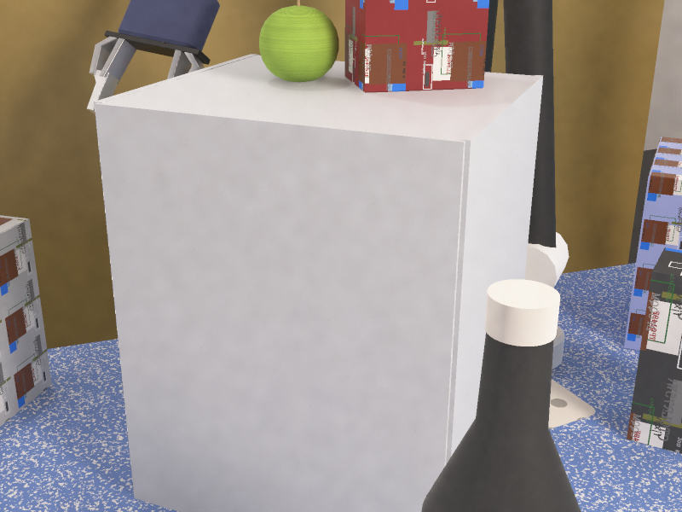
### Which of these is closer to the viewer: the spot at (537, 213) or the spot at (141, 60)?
spot at (537, 213)

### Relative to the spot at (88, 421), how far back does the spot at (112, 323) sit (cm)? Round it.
51

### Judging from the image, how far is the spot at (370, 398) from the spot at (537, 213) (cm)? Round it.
35

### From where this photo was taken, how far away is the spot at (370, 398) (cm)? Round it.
59

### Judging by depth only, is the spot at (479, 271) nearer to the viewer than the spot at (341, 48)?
Yes

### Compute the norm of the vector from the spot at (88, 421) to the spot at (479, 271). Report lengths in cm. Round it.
43

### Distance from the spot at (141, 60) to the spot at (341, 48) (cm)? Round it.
29

